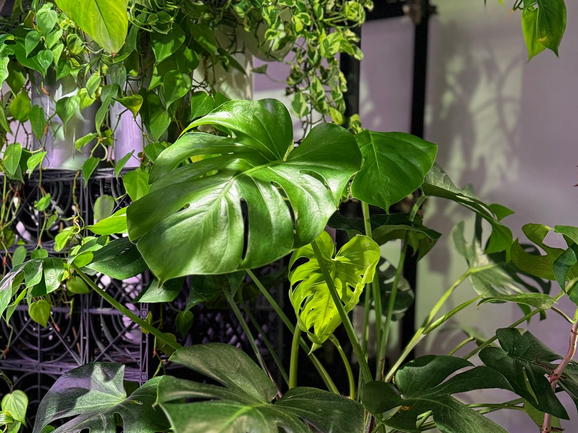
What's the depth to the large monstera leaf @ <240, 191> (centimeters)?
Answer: Estimated at 87.6 centimeters.
